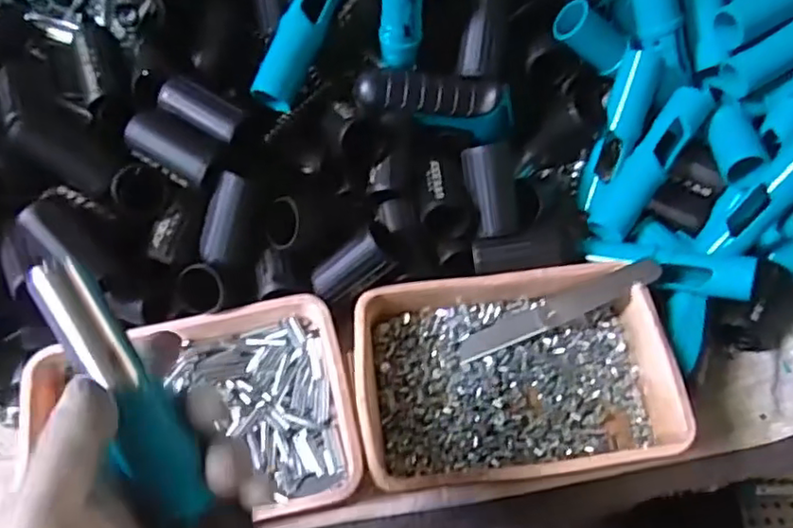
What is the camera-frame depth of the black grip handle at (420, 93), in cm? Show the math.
Edges: (355, 84), (500, 102)
Physical size parallel to the image plane ≈ 10.7 cm
Size in the image = sqrt((500 - 355)^2 + (102 - 84)^2) = 146 px
Focal length ≈ 620 px
Depth = focal length * physical size / size in the image = 620 * 10.7 / 146 = 45.4 cm
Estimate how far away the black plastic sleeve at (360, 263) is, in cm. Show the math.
Edges: (314, 293), (393, 240)
Physical size parallel to the image plane ≈ 6.5 cm
Size in the image = sqrt((393 - 314)^2 + (293 - 240)^2) = 95 px
Depth = focal length * physical size / size in the image = 620 * 6.5 / 95 = 42.4 cm
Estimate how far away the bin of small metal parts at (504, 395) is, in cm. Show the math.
Edges: (355, 404), (679, 367)
Physical size parallel to the image plane ≈ 21.8 cm
Size in the image = sqrt((679 - 355)^2 + (404 - 367)^2) = 326 px
Depth = focal length * physical size / size in the image = 620 * 21.8 / 326 = 41.5 cm
